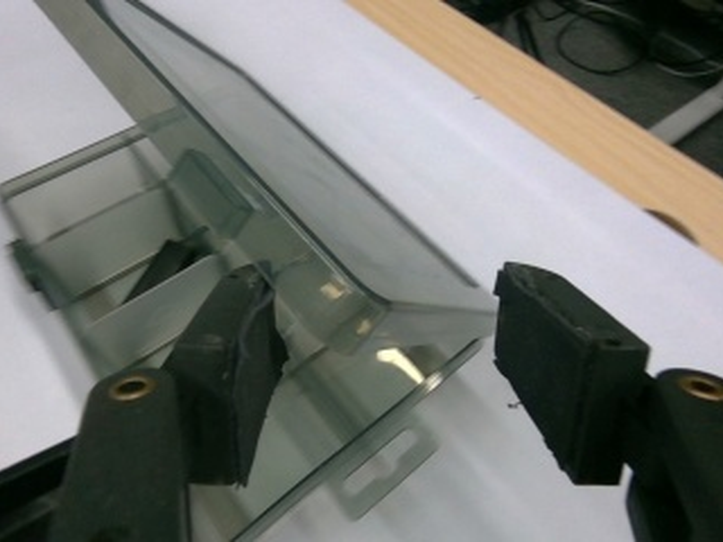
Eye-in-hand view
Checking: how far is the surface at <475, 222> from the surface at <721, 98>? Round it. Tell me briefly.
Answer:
Straight-line distance, the surface at <475, 222> to the surface at <721, 98>: 146 cm.
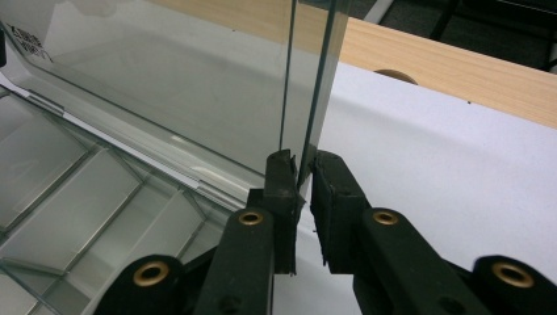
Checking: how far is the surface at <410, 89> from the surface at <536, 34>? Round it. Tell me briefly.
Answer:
Straight-line distance, the surface at <410, 89> to the surface at <536, 34>: 153 cm.
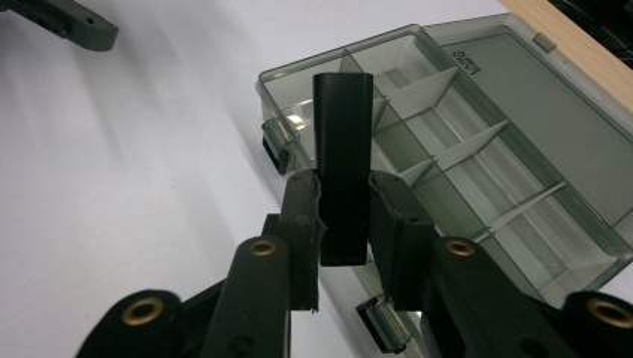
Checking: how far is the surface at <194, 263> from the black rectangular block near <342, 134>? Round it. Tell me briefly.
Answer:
Straight-line distance, the surface at <194, 263> to the black rectangular block near <342, 134>: 13 cm.
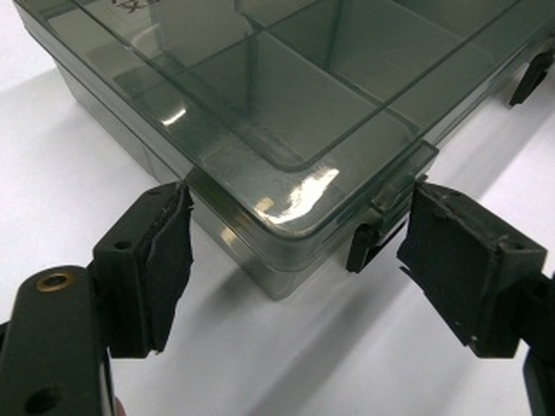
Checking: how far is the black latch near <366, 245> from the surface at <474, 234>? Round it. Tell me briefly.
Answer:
Straight-line distance, the black latch near <366, 245> to the surface at <474, 234>: 3 cm.
